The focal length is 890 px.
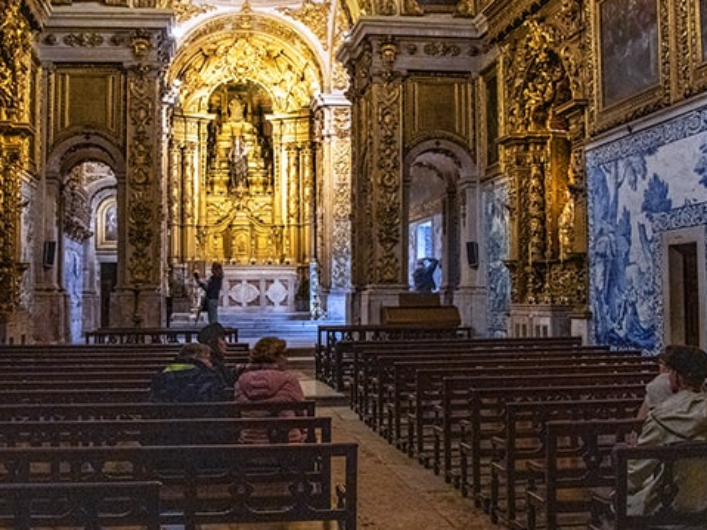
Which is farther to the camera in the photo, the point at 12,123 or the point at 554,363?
the point at 12,123

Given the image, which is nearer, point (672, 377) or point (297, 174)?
point (672, 377)

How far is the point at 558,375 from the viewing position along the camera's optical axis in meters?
8.59

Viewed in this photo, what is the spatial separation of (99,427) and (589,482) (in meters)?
2.79

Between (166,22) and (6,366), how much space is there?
10853mm

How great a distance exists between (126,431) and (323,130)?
75.6ft

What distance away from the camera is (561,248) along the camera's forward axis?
15.4 meters

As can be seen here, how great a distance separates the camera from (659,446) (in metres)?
4.20

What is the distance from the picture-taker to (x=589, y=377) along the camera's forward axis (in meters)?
8.48

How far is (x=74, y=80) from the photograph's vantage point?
60.2ft

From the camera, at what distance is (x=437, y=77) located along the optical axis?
63.5 ft

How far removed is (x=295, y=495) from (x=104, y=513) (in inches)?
44.6

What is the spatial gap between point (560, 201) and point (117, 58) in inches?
374

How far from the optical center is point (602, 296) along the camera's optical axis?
45.2 feet

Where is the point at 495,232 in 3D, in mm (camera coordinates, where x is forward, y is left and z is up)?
(18358, -2883, 672)

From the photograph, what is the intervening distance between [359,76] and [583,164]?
7317 millimetres

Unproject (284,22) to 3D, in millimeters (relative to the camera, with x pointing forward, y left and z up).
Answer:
(27282, 2151, 7498)

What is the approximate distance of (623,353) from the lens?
11123 millimetres

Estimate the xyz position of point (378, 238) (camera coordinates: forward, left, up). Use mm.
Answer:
(18943, -524, 570)

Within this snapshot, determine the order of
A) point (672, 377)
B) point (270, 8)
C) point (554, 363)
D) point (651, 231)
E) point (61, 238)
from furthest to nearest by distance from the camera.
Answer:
point (270, 8)
point (61, 238)
point (651, 231)
point (554, 363)
point (672, 377)

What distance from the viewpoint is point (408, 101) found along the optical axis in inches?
754

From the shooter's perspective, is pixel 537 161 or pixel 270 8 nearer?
pixel 537 161

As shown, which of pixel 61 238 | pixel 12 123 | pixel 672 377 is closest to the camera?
pixel 672 377
